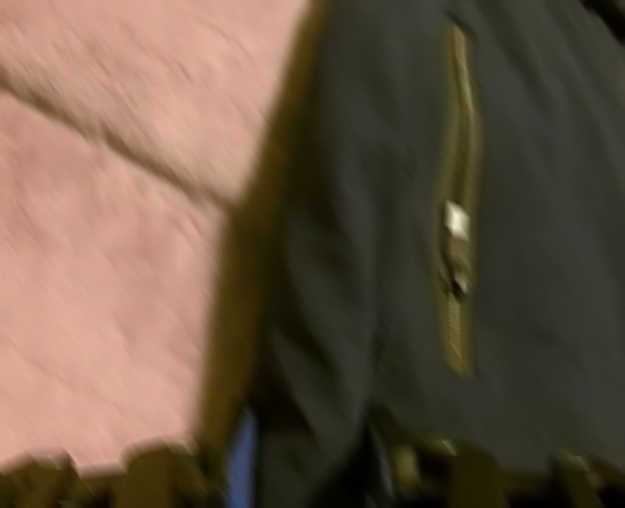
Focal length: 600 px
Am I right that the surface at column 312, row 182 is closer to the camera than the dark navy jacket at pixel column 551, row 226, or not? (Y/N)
Y
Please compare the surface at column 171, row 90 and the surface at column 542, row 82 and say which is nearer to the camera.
The surface at column 171, row 90
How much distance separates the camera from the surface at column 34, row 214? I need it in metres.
0.15 metres
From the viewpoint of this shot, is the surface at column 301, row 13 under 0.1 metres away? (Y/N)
N
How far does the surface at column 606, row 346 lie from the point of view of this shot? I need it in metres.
0.23 metres
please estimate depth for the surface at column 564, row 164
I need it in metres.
0.25 metres
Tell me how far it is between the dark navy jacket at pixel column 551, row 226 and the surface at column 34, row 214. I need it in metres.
0.19 metres
